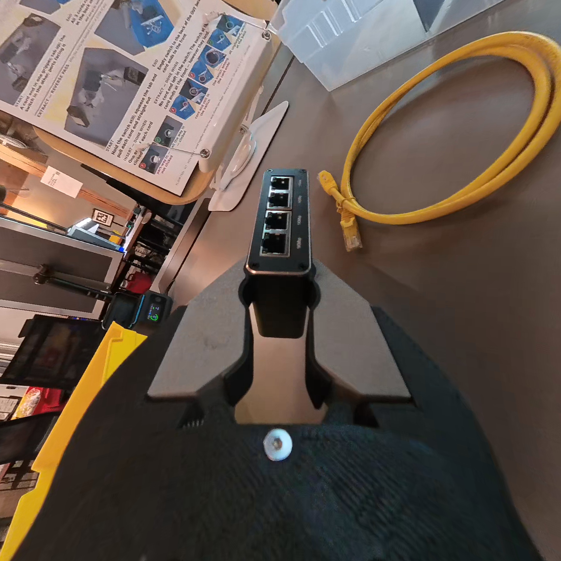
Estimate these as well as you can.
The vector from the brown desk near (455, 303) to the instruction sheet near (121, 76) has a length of 46 cm.
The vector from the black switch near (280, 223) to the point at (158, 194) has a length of 27 cm.
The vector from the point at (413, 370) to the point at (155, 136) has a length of 39 cm.
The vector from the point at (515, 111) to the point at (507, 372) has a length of 15 cm.
